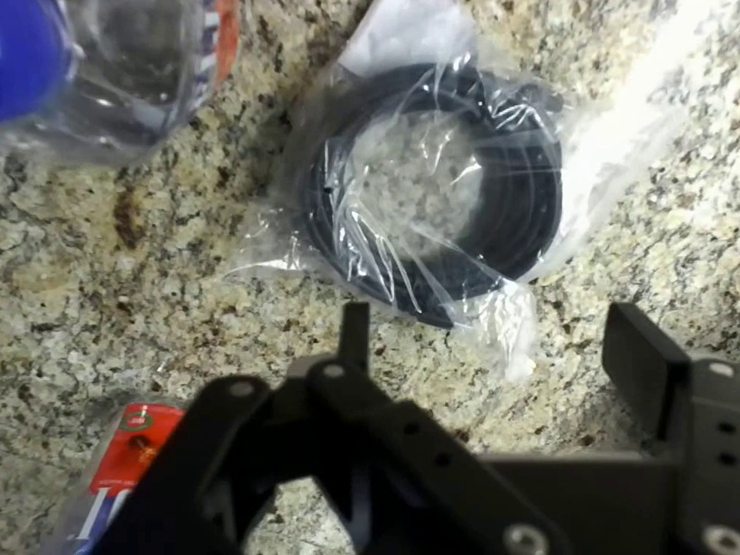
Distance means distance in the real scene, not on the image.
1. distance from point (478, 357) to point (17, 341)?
That's roughly 0.260 metres.
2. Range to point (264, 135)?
Looks like 0.277 metres.
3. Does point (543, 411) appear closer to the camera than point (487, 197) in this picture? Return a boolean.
False
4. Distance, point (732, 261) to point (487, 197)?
approx 0.163 metres
